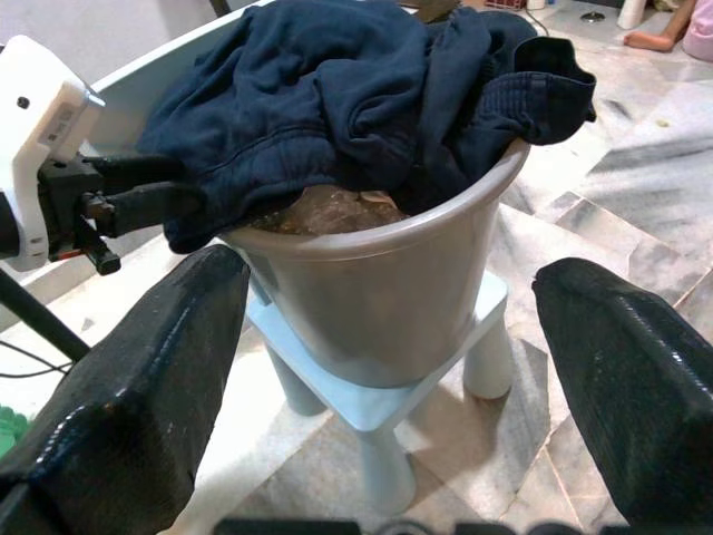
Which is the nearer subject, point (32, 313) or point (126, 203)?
point (126, 203)

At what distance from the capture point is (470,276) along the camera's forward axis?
458 millimetres

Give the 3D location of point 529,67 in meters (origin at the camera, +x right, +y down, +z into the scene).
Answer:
(0.140, -0.160, 0.365)

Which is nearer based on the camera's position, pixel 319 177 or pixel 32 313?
pixel 319 177

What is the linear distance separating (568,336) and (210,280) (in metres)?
0.07

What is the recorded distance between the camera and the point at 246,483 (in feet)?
2.61

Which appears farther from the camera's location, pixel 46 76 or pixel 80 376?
pixel 46 76

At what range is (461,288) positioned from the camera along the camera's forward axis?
45.6cm

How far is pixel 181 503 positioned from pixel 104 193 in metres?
0.27

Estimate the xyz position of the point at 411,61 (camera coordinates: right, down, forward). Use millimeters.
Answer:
(42, -161, 357)

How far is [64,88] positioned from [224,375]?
177mm

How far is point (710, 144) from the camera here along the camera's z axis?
118.9 centimetres

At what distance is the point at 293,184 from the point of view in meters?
0.30

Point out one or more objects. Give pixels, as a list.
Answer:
- bucket (379, 290)

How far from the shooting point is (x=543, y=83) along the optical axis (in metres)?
0.33

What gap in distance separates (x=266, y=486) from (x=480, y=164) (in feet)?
2.30

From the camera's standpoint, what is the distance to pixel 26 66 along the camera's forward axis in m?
0.19

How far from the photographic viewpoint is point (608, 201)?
110.5 cm
